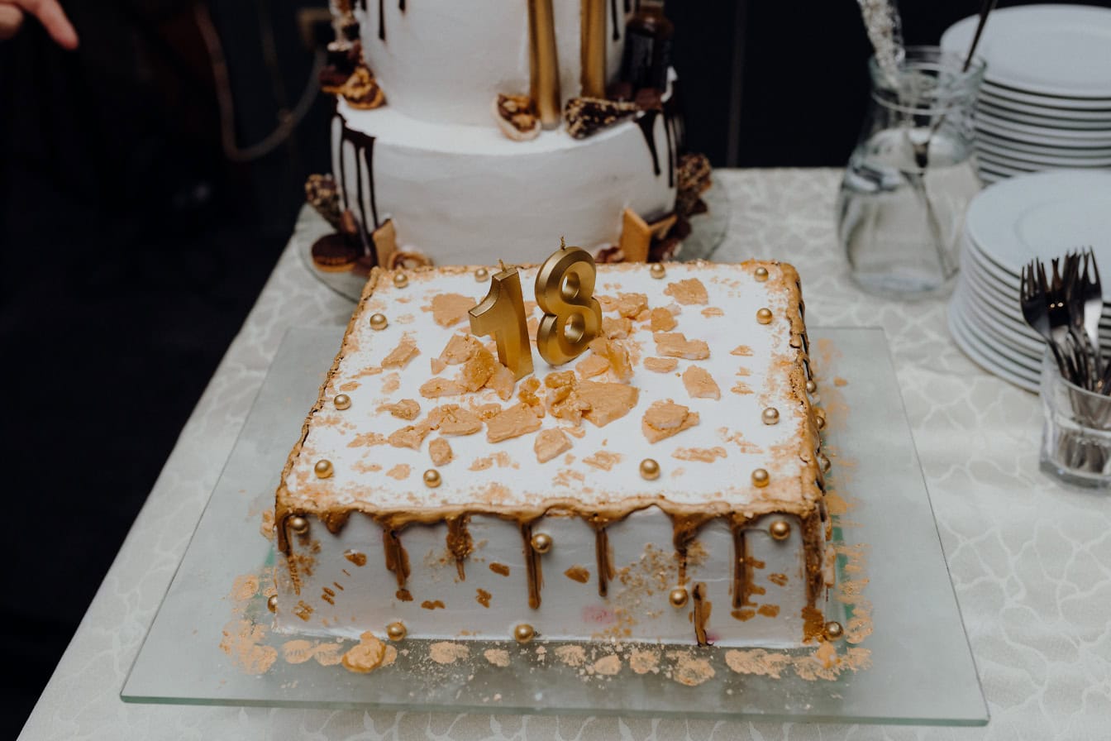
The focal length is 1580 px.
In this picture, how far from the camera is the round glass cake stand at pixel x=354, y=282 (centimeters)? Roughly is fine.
121 centimeters.
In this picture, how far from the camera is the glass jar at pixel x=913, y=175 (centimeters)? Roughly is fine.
120 centimeters.
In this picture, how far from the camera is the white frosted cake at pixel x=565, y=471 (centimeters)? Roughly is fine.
90 centimeters.
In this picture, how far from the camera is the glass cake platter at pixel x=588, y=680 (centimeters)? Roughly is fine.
88 centimeters.
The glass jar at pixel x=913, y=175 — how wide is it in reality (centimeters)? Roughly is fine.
10 centimeters.
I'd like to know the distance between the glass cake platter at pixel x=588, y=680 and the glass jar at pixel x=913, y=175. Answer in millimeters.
517 millimeters.
